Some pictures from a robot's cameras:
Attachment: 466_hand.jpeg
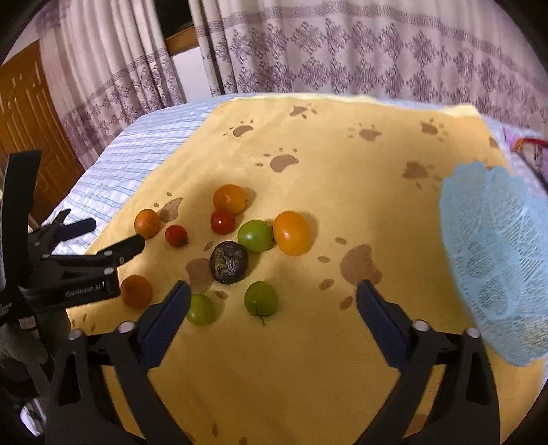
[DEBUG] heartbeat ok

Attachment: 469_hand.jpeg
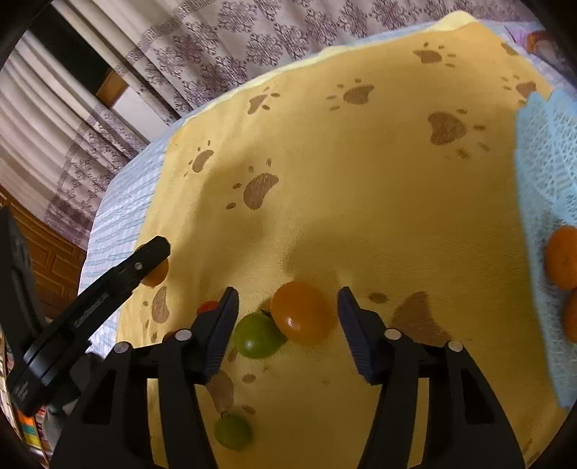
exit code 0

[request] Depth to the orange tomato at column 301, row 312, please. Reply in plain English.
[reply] I'd estimate 0.121 meters.
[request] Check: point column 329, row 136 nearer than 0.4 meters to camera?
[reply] yes
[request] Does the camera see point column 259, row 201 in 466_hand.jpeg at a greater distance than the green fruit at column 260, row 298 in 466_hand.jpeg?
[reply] yes
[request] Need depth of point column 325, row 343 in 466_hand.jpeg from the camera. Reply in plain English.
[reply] I'd estimate 0.139 meters.
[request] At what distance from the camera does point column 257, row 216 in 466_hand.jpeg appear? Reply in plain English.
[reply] It's 0.237 meters away.
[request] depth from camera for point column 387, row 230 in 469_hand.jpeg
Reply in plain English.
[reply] Somewhere near 0.138 meters.
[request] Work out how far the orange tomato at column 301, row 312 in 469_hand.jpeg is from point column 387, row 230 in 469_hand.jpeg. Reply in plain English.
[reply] My estimate is 0.078 meters.
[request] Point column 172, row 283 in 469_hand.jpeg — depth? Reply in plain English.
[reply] About 0.219 meters.
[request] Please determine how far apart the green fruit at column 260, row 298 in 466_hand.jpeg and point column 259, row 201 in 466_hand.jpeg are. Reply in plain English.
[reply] I get 0.125 meters.
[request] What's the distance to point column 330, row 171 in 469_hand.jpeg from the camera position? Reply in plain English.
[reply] It's about 0.183 meters away.
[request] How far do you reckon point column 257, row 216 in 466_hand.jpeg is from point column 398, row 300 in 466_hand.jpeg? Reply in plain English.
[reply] Just about 0.169 meters.
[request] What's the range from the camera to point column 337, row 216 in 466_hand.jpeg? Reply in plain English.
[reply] Close to 0.215 meters.
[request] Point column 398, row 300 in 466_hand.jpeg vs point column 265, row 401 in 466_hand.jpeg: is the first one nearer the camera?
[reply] no
